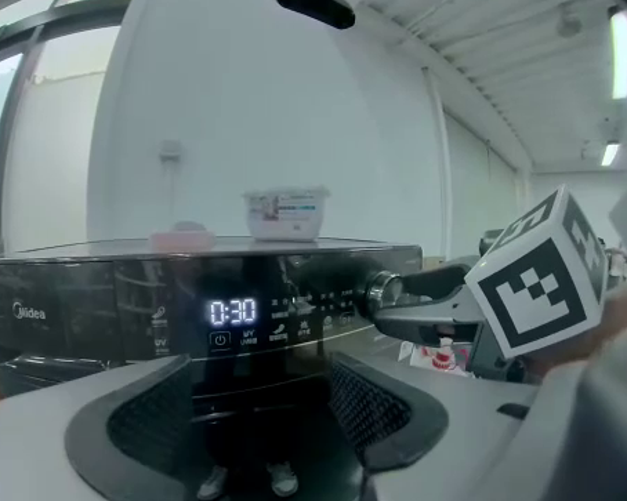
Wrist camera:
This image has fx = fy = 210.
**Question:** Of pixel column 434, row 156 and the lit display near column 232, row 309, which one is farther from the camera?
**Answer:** pixel column 434, row 156

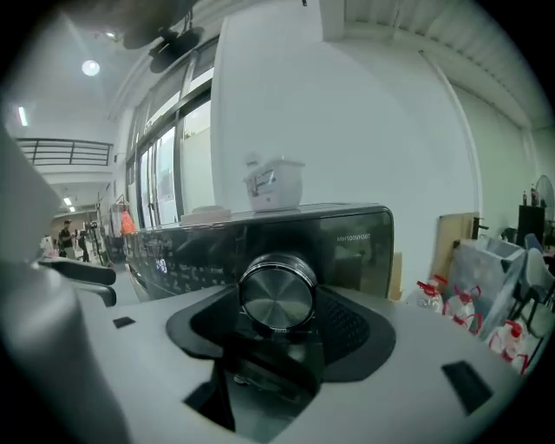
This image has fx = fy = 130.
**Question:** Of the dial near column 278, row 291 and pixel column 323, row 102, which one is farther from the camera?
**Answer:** pixel column 323, row 102

